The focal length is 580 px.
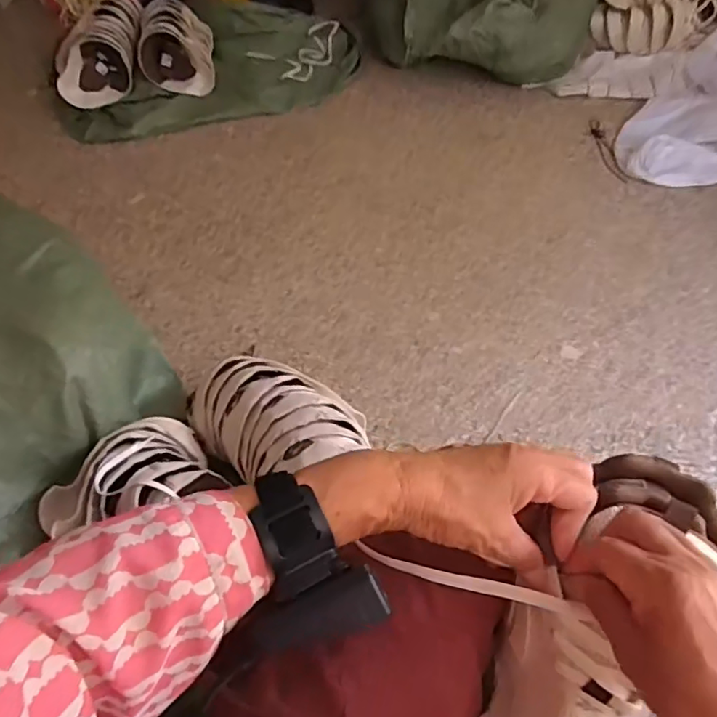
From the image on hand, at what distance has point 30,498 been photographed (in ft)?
2.456

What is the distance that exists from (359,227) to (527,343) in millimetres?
440

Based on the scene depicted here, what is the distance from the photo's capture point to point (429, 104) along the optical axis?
1533 mm

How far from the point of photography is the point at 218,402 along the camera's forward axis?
0.852 metres

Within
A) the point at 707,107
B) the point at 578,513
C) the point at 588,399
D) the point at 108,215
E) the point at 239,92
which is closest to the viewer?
the point at 578,513

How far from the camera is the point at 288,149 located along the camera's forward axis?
144.0 centimetres

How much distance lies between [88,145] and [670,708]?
5.188 feet

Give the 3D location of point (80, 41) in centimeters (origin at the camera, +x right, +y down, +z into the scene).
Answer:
(-69.6, -79.0, 148.7)

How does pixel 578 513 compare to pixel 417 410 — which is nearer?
pixel 578 513

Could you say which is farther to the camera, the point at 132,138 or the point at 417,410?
the point at 132,138

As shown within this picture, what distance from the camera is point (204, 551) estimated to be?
0.909 ft

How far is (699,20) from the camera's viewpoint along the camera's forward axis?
5.247 feet

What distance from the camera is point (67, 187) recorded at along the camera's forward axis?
1.337 m

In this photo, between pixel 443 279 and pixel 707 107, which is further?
pixel 707 107

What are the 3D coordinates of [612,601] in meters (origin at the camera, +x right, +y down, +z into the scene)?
(0.136, 0.130, 0.303)

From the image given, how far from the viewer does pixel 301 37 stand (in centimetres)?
169.8

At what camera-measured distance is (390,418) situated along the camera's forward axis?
97.0cm

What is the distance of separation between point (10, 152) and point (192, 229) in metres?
0.543

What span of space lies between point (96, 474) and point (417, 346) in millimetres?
575

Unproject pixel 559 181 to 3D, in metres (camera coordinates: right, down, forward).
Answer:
(0.459, -0.402, 1.337)

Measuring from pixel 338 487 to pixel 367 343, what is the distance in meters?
0.767

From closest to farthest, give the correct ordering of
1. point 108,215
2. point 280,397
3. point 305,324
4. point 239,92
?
point 280,397, point 305,324, point 108,215, point 239,92

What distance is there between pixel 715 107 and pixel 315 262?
1.055 m
